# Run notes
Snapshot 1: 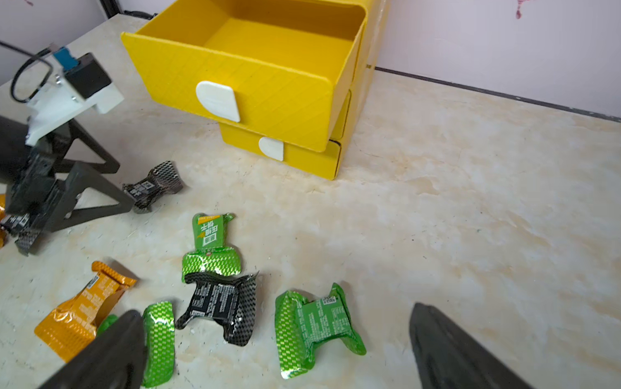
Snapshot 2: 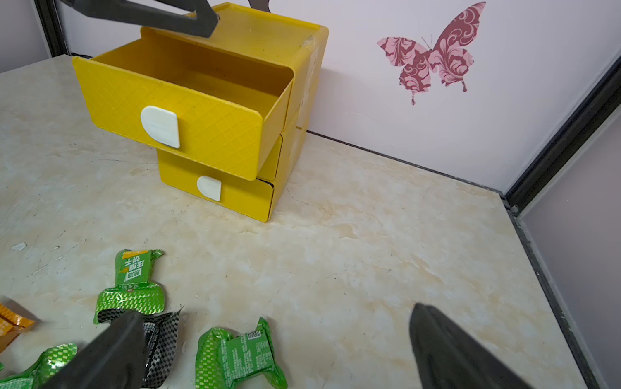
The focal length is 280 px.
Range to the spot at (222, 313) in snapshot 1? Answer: Depth: 29.0 centimetres.
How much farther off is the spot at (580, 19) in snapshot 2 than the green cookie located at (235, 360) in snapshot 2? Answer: About 19.7 centimetres further away.
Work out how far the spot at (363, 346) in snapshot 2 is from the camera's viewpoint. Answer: That's 34.0 centimetres.
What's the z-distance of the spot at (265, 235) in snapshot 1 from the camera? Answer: 35.7 centimetres.
